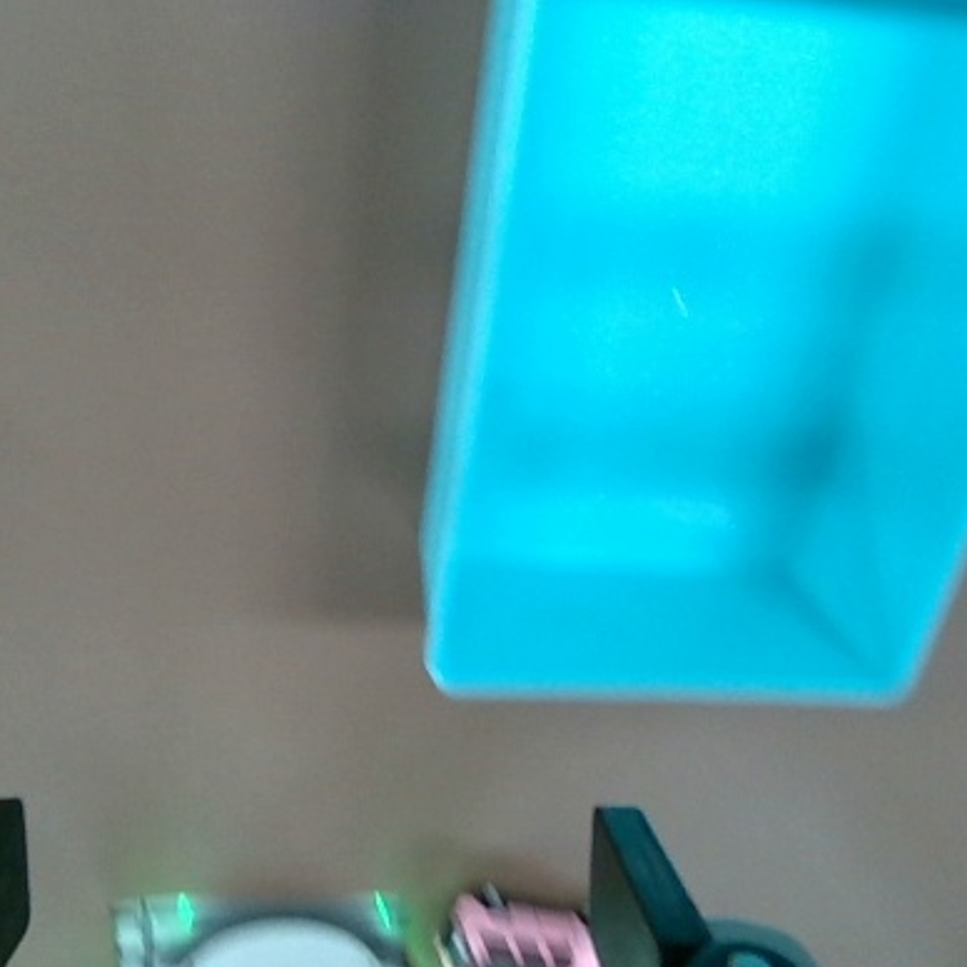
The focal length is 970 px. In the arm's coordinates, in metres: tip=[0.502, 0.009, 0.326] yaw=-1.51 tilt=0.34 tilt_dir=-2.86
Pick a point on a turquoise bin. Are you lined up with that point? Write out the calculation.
Turquoise bin: at (806, 160)
Where the gripper would land: (295, 301)
Offset right in the image: about 0.242 m
Offset up in the image: about 0.060 m
Image right, in the arm's axes = (cos(yaw), sin(yaw)) = (cos(-1.51), sin(-1.51)) = (0.061, -0.998)
Image up, in the arm's axes = (-sin(yaw), cos(yaw)) = (0.998, 0.061)
Move = offset right * image right + offset up * image up = 0.242 * (0.061, -0.998) + 0.060 * (0.998, 0.061) = (0.075, -0.238) m
New position = tip + move = (0.502, 0.009) + (0.075, -0.238) = (0.577, -0.229) m
Distance to move = sqrt(0.075^2 + (-0.238)^2) = 0.250 m
Lined up (within 0.02 m)? 0.250 >= 0.02, so no
